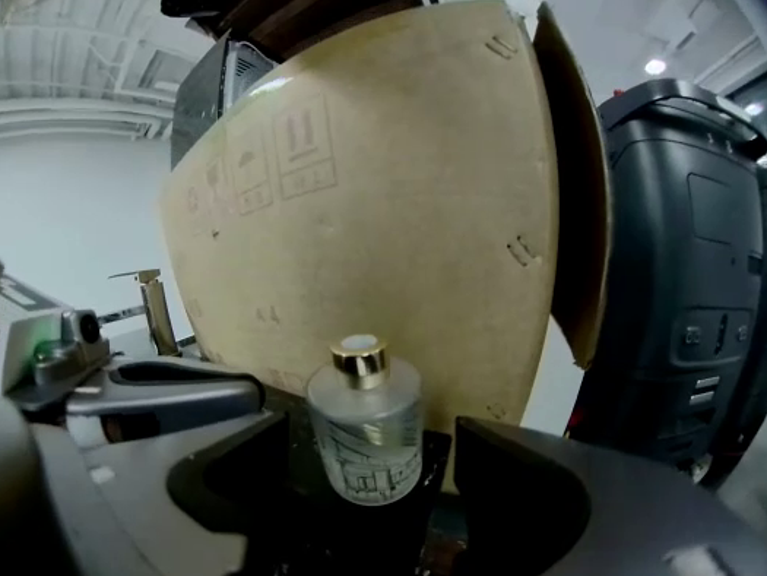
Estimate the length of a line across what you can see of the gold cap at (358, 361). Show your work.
Actual size ≈ 2.3 cm
Edge pixels: (335, 363), (385, 360)
Size in the image = √((385 − 335)² + (363 − 360)²) = 50 px
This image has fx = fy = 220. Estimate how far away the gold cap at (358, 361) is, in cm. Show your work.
Depth = focal length × actual size / size in the image = 220 × 2.3 / 50 = 10.1 cm
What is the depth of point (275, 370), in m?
0.25
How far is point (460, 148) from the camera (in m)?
0.10
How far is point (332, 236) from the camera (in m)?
0.15
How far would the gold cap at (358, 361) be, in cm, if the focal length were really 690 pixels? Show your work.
Depth = focal length × actual size / size in the image = 690 × 2.3 / 50 = 31.7 cm
